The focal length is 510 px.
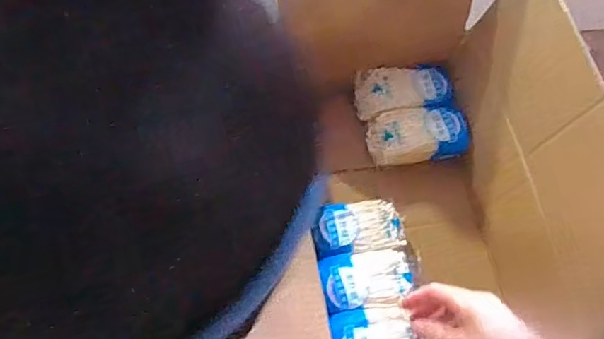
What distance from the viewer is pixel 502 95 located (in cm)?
77.5

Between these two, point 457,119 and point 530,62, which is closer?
point 530,62

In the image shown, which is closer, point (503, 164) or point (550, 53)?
point (550, 53)

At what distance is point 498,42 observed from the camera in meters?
0.764

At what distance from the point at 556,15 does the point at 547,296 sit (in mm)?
411

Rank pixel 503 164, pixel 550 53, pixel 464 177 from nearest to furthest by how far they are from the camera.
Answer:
pixel 550 53 < pixel 503 164 < pixel 464 177

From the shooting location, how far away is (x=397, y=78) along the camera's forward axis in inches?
34.37

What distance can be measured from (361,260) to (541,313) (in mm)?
297

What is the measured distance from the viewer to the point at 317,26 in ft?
2.913

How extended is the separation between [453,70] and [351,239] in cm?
34.3

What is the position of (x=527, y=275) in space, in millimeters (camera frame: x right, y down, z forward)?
(351, 165, 790)

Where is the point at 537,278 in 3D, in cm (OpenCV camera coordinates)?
(36.1, 16.8, 78.2)

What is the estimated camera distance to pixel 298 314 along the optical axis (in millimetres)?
594

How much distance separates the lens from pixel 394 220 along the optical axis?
0.783m

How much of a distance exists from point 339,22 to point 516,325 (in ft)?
1.994

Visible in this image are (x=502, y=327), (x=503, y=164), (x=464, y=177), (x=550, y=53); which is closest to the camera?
(x=502, y=327)

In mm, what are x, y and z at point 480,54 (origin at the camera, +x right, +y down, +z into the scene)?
(280, -181, 798)

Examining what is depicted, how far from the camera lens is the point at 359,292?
0.716 meters

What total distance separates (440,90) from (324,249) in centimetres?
35.4

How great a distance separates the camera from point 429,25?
85.0 centimetres

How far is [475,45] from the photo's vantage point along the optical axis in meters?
0.805

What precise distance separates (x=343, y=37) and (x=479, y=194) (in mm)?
356

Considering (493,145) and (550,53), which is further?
(493,145)
